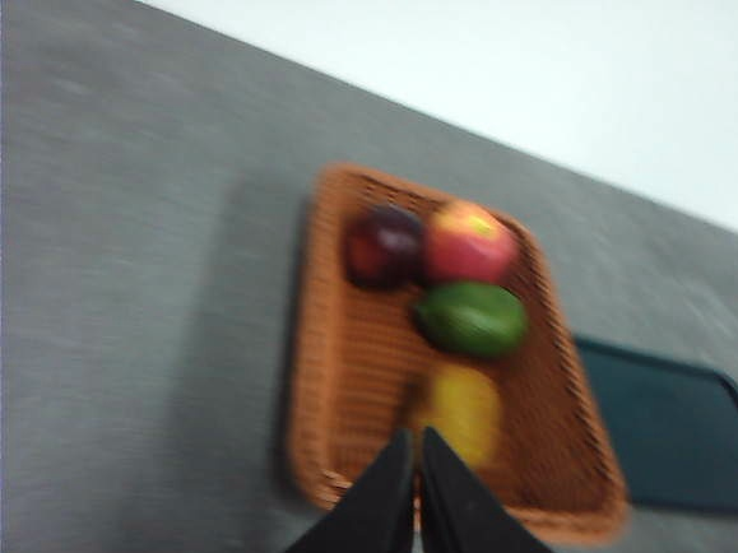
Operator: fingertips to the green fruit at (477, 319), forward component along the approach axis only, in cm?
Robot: 26.5 centimeters
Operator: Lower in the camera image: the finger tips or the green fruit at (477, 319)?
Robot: the finger tips
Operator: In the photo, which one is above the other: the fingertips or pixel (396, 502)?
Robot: the fingertips
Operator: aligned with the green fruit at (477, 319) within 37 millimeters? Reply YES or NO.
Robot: NO
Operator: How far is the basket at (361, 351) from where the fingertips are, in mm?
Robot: 273 millimeters
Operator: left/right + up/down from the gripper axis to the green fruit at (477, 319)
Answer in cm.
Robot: right 4.0 centimeters, down 7.7 centimeters
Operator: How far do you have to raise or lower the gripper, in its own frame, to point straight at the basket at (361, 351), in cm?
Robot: down 9.5 centimeters
